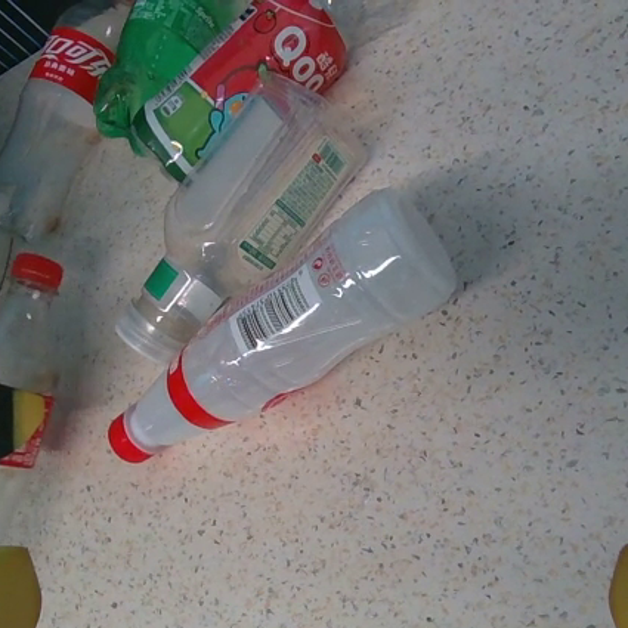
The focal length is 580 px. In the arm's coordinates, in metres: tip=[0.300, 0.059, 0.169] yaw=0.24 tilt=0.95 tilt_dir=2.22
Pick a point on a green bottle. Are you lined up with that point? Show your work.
Green bottle: pixel (166, 36)
Spot straight below the gripper: (524, 583)
Error right in the image ≈ -0.169 m
Error up in the image ≈ 0.339 m
Image right, in the arm's axes = (cos(yaw), sin(yaw)) = (cos(0.24), sin(0.24)) = (0.971, 0.238)
Image up, in the arm's axes = (-sin(yaw), cos(yaw)) = (-0.238, 0.971)
Move = error right × image right + error up × image up = -0.169 × (0.971, 0.238) + 0.339 × (-0.238, 0.971) = (-0.245, 0.289) m
Goal = tip + move = (0.300, 0.059) + (-0.245, 0.289) = (0.055, 0.348) m
Distance to move = √((-0.245)² + 0.289²) = 0.379 m
Lined up (within 0.02 m)? 0.379 ≥ 0.02, so no
